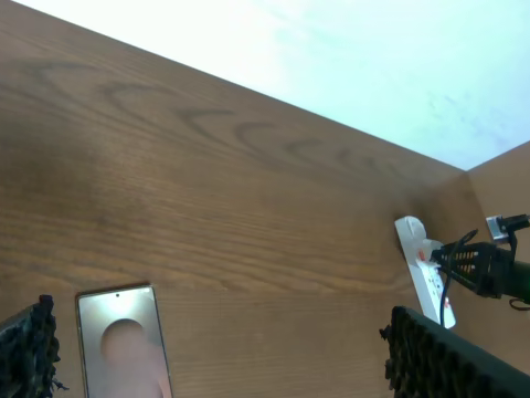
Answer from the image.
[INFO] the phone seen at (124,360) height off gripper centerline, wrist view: 21.6 cm down
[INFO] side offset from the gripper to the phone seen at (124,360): 10.2 cm left
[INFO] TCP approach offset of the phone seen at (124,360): 16.7 cm
